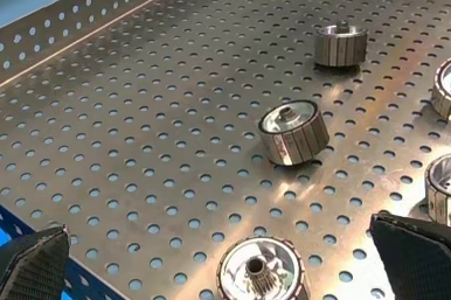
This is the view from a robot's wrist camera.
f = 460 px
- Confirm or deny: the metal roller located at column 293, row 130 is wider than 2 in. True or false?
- false
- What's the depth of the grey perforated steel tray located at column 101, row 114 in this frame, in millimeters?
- It's roughly 335 mm from the lens.
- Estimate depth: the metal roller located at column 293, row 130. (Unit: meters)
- The camera is 0.264 m from the metal roller located at column 293, row 130.
